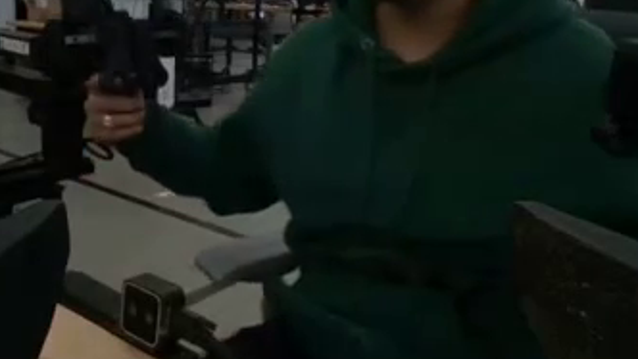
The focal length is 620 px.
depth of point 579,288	94 millimetres.
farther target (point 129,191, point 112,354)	Point 129,191.
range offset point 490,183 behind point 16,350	414 millimetres.
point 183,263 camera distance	2725 millimetres.
